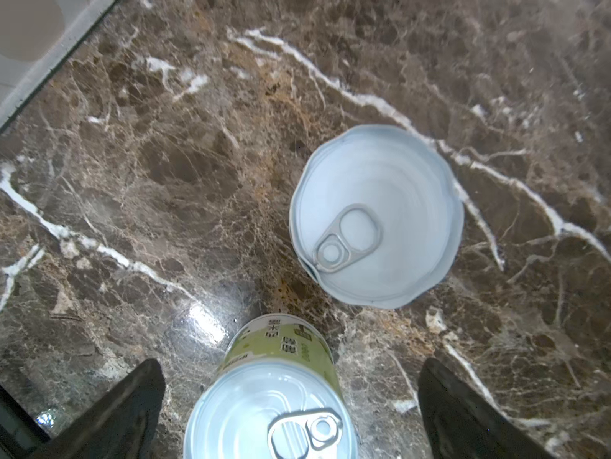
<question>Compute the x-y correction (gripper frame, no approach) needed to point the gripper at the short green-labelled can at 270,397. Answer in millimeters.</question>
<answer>The gripper should go 7 millimeters to the left and 23 millimeters down.</answer>
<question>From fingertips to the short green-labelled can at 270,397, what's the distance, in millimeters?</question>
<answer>Something like 25 millimeters.</answer>
